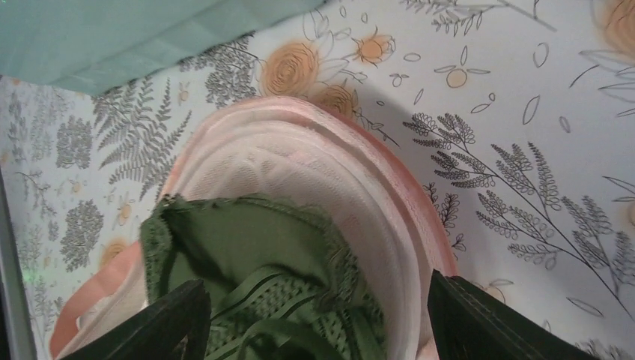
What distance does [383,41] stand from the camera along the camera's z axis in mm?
172

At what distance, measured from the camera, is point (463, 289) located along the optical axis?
83 millimetres

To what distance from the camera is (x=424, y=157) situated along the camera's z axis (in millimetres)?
152

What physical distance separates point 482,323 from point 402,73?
5.04 inches

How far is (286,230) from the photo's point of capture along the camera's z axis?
130 mm

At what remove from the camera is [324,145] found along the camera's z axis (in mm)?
136

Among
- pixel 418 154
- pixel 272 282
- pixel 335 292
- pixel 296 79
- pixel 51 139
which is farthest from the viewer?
pixel 51 139

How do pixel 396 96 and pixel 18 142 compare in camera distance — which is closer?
pixel 396 96

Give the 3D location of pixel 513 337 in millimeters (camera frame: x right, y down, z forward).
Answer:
(37, 29, 60)

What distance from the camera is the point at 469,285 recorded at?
0.084 metres

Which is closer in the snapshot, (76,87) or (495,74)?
(495,74)

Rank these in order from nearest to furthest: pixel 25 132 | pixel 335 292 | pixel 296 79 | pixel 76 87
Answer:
pixel 335 292 → pixel 296 79 → pixel 76 87 → pixel 25 132

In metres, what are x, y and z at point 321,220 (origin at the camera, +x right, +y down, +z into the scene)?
(0.001, 0.014, 0.120)

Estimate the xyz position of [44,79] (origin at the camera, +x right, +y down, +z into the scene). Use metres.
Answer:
(-0.218, -0.082, 0.253)

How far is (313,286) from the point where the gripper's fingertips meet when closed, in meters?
0.027

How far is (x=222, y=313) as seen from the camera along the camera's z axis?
14.0cm

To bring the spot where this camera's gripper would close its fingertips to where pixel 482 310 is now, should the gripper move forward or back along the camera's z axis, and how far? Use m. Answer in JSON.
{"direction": "back", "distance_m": 0.024}

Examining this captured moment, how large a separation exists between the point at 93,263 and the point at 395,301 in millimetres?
251

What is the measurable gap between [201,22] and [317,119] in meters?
0.119

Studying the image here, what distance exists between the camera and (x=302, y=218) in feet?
0.407

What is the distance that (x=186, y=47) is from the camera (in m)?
0.223

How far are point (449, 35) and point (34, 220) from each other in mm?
392

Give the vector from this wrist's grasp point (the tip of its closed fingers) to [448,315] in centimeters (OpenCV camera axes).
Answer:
(3.4, 0.2, -0.8)

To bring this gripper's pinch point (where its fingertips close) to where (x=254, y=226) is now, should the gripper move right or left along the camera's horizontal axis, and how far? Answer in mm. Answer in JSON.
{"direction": "left", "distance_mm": 29}

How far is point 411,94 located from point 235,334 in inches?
5.37

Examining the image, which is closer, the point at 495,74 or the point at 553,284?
the point at 553,284

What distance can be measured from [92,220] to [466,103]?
0.293 meters
